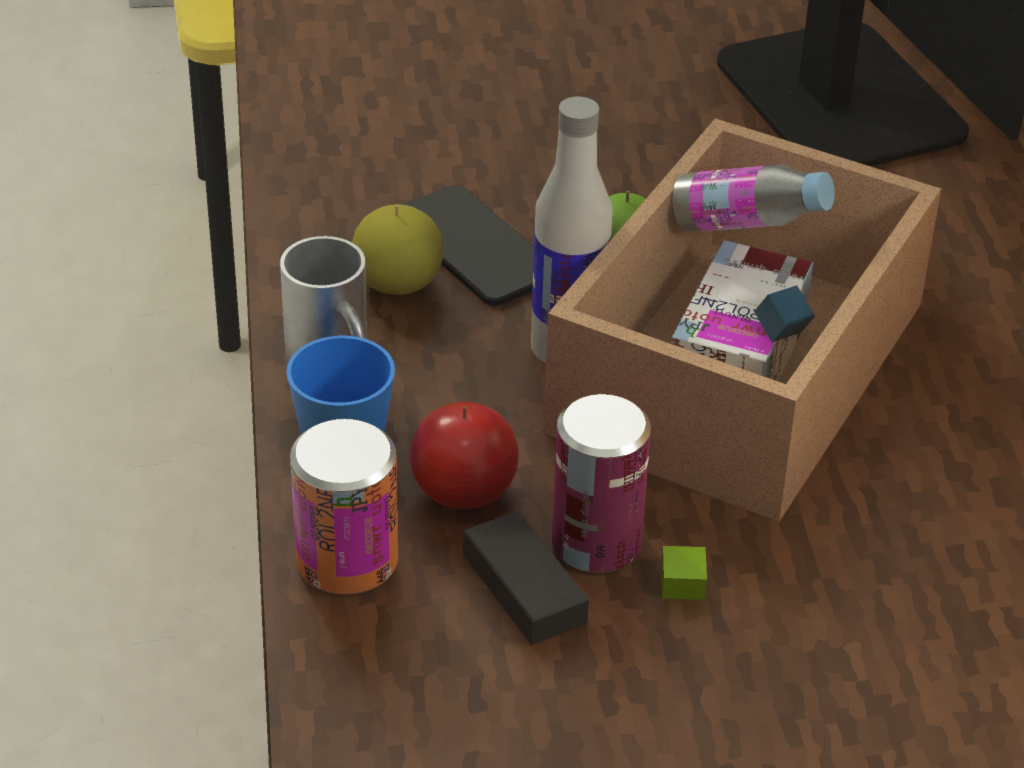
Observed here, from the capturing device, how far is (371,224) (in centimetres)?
183.6

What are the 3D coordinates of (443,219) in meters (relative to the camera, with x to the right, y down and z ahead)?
(-0.059, -0.143, 1.940)

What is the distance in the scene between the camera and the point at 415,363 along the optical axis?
5.922 ft

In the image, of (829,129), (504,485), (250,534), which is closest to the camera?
(504,485)

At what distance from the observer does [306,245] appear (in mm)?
1745

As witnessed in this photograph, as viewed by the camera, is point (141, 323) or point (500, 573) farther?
point (141, 323)

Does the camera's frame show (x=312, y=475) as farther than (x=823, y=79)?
No

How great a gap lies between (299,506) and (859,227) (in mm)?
559

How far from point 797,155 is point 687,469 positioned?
307 millimetres

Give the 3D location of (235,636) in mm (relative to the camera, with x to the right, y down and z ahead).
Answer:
(-308, 281, 2486)

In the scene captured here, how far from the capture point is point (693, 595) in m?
1.61

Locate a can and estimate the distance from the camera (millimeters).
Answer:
[345, 506], 1546 millimeters

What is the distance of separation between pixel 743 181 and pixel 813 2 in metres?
0.37

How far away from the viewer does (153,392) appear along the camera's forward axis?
2.80 meters

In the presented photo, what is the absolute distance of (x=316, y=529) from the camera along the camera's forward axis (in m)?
1.57

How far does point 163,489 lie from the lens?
8.738 feet

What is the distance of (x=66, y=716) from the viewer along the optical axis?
94.21 inches

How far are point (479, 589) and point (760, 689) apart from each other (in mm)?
216
